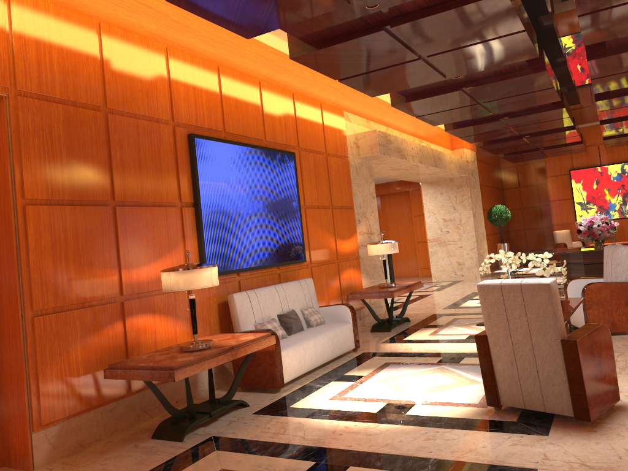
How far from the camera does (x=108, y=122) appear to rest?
15.2ft

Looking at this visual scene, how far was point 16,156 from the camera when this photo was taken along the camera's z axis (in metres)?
3.89

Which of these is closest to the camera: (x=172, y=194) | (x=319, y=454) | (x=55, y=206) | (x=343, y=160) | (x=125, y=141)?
(x=319, y=454)

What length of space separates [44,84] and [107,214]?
1.11 metres

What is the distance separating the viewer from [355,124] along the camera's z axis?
928cm

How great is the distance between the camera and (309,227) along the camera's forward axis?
739cm

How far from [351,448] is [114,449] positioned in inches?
70.2

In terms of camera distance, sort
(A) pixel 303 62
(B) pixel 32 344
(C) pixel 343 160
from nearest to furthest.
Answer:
1. (B) pixel 32 344
2. (A) pixel 303 62
3. (C) pixel 343 160

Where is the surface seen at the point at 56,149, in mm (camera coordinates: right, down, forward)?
(-1970, -492, 4151)

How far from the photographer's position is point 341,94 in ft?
29.2

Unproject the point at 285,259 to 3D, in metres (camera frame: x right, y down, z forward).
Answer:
(-0.35, 0.56, 6.68)

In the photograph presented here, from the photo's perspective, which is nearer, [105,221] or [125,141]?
[105,221]

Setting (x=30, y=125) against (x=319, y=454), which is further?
(x=30, y=125)

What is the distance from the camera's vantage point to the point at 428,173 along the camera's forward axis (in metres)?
12.8

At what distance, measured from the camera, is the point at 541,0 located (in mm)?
7016

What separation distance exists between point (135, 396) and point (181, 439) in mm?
776

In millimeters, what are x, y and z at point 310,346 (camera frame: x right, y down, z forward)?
(-35, 1377, 5623)

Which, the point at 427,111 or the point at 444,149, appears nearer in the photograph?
the point at 427,111

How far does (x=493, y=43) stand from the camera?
19.1 ft

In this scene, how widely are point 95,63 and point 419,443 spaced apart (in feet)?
12.7

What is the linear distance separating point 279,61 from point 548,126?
676cm

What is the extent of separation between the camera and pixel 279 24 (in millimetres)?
4740

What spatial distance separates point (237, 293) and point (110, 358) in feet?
4.83
